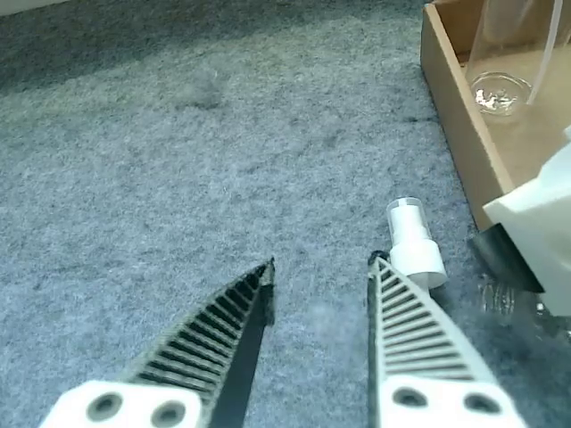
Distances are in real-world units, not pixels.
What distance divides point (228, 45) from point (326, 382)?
0.251 meters

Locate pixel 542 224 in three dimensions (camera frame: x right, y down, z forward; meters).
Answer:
(0.070, 0.003, 0.109)

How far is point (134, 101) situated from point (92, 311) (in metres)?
0.158

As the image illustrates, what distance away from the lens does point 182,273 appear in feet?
0.712

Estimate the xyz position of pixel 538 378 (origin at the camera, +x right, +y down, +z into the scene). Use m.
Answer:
(0.103, 0.067, 0.163)

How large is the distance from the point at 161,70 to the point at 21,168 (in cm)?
12.1

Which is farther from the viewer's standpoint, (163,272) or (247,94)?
(247,94)

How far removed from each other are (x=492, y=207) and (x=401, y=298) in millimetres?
44

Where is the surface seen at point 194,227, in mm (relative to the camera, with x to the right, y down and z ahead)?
(-51, 9, 231)

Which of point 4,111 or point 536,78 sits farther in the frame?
point 4,111

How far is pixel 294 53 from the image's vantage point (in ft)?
0.960

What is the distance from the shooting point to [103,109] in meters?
0.299

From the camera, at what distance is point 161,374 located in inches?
3.37

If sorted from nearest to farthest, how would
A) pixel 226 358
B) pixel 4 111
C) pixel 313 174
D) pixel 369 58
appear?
pixel 226 358
pixel 313 174
pixel 369 58
pixel 4 111

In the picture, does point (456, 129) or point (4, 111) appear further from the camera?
point (4, 111)

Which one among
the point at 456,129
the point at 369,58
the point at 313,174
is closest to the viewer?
the point at 456,129

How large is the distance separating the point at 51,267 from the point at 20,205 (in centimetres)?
6.0

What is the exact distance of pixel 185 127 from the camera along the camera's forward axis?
27.4 centimetres

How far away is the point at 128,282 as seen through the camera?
8.66 inches

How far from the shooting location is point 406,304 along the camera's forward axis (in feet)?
0.343

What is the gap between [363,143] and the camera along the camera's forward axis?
240 millimetres

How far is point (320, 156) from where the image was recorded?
0.240 m

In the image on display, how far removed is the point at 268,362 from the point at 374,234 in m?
0.082
